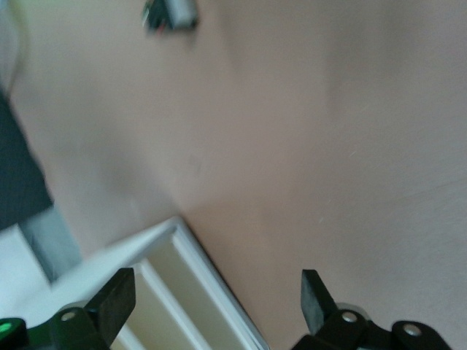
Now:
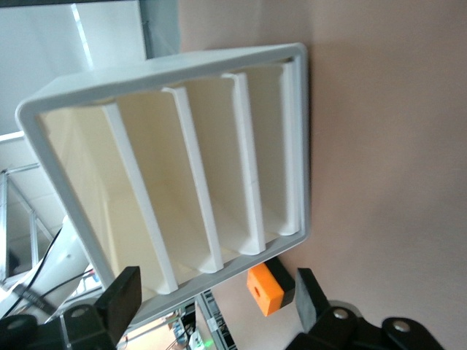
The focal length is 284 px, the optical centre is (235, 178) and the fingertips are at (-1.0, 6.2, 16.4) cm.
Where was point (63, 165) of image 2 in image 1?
out of view
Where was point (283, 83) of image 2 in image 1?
[179, 248]
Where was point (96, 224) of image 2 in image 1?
out of view
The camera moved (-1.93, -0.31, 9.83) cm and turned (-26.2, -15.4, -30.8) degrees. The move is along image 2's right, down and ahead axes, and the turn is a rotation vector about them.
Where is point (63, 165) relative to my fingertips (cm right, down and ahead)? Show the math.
In image 1: out of view, so can't triangulate
Depth ≈ 25.1 cm
Right of the camera ≈ -15.4 cm
Down from the camera ≈ -1.1 cm
From the fingertips = (right, down, depth) − fingertips = (-15.4, -1.1, 25.1) − (-1.0, 6.2, 16.4) = (-14.4, -7.3, 8.7) cm
Between the fingers? no
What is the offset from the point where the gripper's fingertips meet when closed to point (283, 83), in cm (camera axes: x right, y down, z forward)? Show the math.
In image 1: (179, 248)
Lens distortion: small, but the point shifts too little to triangulate reliably
Depth ≈ 33.6 cm
Right of the camera = (x − centre x) × depth ÷ focal length = (283 − 235) × 33.6 ÷ 284 = 5.7 cm
Down from the camera = (y − centre y) × depth ÷ focal length = (83 − 178) × 33.6 ÷ 284 = -11.2 cm
From the fingertips = (right, down, depth) − fingertips = (5.7, -11.2, 33.6) − (-1.0, 6.2, 16.4) = (6.7, -17.4, 17.2) cm
Between the fingers? no
